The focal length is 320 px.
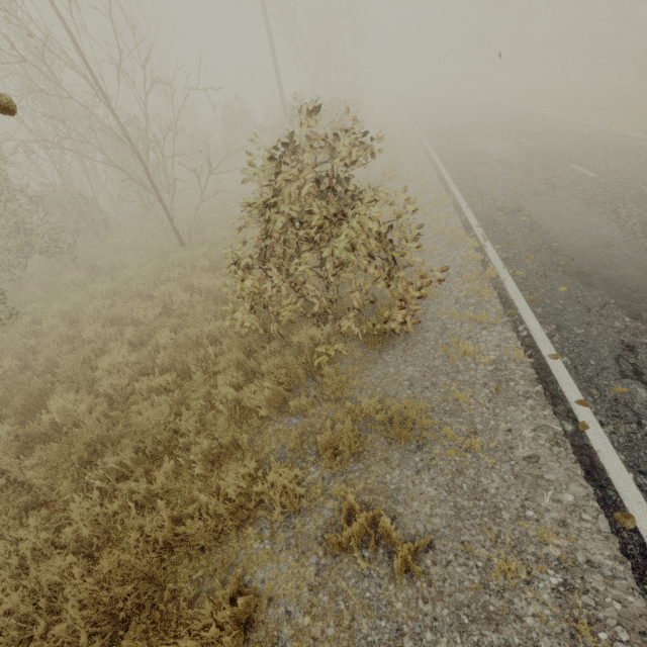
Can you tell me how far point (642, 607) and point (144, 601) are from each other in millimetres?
4144

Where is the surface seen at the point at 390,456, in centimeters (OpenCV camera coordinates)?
(79, 156, 380)

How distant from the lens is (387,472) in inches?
144

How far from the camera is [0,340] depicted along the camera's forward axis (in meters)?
6.76

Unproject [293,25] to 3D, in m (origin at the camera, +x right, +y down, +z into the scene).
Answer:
(-2.33, -23.28, 25.30)

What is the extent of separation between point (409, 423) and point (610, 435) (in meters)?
2.07

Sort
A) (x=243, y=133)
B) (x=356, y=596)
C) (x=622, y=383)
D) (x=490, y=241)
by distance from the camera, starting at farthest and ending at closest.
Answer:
1. (x=243, y=133)
2. (x=490, y=241)
3. (x=622, y=383)
4. (x=356, y=596)

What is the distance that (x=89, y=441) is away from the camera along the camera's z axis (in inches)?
169

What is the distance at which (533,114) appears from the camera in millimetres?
19156

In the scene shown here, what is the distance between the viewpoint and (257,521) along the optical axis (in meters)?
3.51

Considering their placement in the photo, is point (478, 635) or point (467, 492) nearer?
point (478, 635)

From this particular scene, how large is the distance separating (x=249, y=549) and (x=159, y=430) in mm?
1950

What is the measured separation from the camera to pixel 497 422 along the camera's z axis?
3936 mm

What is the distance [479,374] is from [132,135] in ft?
52.3

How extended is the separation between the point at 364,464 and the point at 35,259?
14.0 meters

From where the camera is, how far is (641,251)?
5.89m

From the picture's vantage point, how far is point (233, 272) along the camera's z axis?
5129 millimetres

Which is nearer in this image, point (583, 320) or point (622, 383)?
point (622, 383)

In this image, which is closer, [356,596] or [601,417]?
[356,596]

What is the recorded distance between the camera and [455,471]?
3547 millimetres

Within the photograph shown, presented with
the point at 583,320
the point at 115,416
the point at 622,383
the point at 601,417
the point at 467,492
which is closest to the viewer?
the point at 467,492

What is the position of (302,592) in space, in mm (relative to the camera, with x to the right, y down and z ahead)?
(-185, 2402, 2885)
